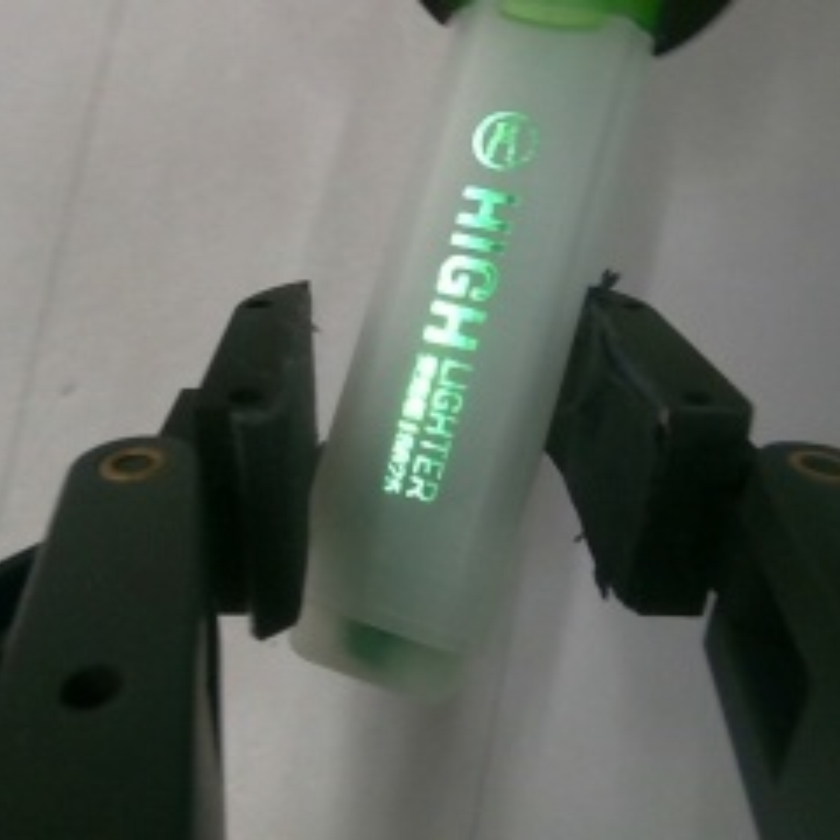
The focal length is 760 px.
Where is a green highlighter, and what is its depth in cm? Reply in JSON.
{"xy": [432, 446], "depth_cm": 8.2}
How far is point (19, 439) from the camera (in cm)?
13.7
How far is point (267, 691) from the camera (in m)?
0.126
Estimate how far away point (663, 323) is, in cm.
8.7
